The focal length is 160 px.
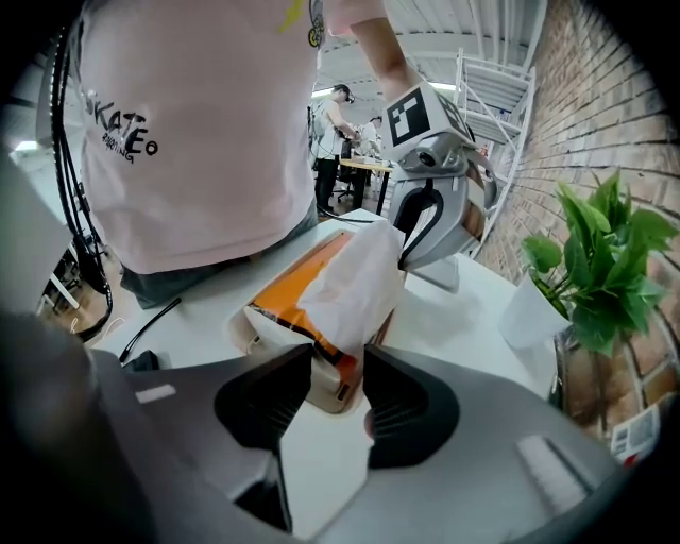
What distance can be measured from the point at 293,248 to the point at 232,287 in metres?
0.138

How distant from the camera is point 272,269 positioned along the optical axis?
26.6cm

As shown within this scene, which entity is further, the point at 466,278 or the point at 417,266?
the point at 466,278

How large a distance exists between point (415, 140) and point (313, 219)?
0.933 feet

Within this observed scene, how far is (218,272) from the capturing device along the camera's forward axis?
0.245 m

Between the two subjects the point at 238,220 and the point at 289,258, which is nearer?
the point at 238,220

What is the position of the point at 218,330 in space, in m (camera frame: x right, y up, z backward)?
(-0.156, -0.081, -0.170)

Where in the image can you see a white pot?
(531, 311)

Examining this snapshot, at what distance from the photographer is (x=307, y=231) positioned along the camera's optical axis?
1.203 feet

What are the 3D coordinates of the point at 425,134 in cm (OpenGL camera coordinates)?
(8.0, 12.4, -11.2)

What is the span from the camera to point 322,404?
0.121 metres

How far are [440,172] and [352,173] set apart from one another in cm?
255.7

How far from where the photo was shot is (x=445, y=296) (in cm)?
23.3

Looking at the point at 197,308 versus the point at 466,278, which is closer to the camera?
the point at 197,308

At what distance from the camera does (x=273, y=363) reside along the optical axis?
7.0 cm

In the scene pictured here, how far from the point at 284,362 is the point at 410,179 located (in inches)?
8.17

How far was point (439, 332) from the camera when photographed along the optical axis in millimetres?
186

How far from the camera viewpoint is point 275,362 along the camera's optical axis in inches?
2.82
